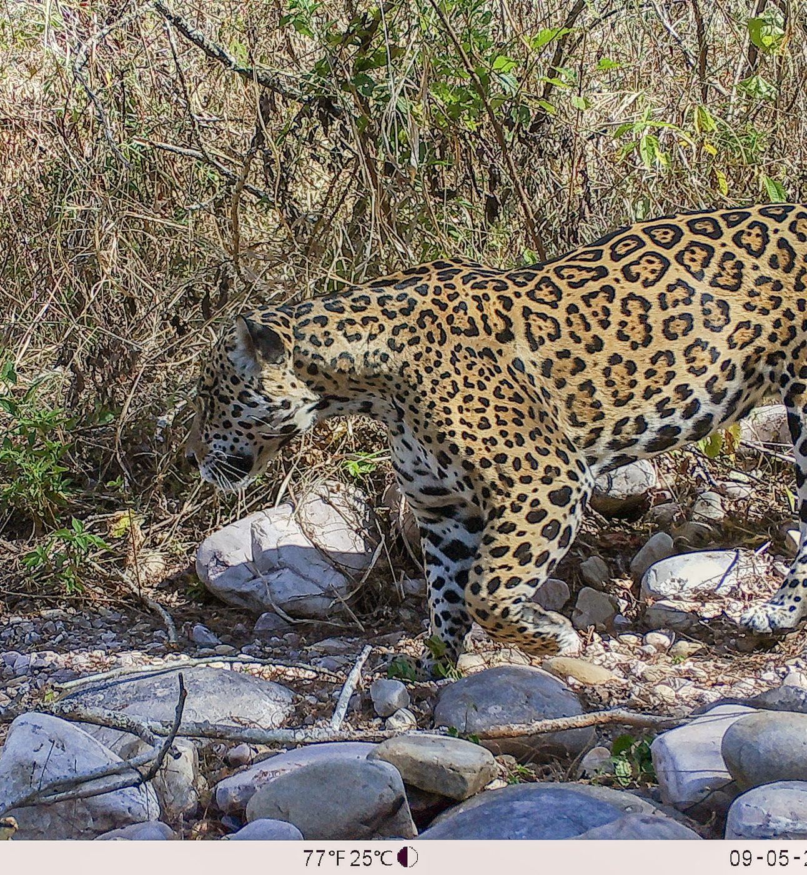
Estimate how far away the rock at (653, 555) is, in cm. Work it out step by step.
Opposite edges: (629, 569), (673, 539)
True size ≈ 25.4 cm
Size in pixels = √((673 − 629)² + (569 − 539)²) = 53 px
Focal length ≈ 1150 px
Distance = focal length × true size / size in pixels = 1150 × 25.4 / 53 = 551.1 cm
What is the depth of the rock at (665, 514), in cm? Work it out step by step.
Opposite edges: (645, 516), (680, 515)
True size ≈ 17.3 cm
Size in pixels = √((680 − 645)² + (516 − 515)²) = 35 px
Distance = focal length × true size / size in pixels = 1150 × 17.3 / 35 = 568.4 cm
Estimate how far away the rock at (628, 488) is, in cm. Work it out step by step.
Opposite edges: (590, 504), (657, 476)
True size ≈ 36.3 cm
Size in pixels = √((657 − 590)² + (504 − 476)²) = 73 px
Distance = focal length × true size / size in pixels = 1150 × 36.3 / 73 = 571.8 cm
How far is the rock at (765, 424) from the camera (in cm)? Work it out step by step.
Opposite edges: (740, 425), (787, 425)
True size ≈ 24.9 cm
Size in pixels = 787 − 740 = 47 px
Distance = focal length × true size / size in pixels = 1150 × 24.9 / 47 = 609.3 cm
